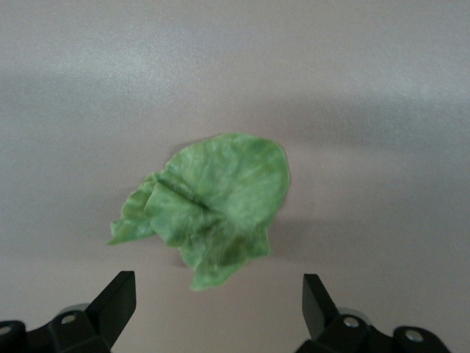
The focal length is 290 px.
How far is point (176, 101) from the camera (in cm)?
19.4
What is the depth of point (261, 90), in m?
0.189
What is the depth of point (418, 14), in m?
0.172
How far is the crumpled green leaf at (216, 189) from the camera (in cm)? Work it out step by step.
Real size ~ 9.7 cm
Endpoints: (181, 255), (247, 134)
Size in the image = sqrt((247 - 181)**2 + (255 - 134)**2) = 138 px
Depth = focal length * real size / size in the image = 290 * 9.7 / 138 = 20.4 cm
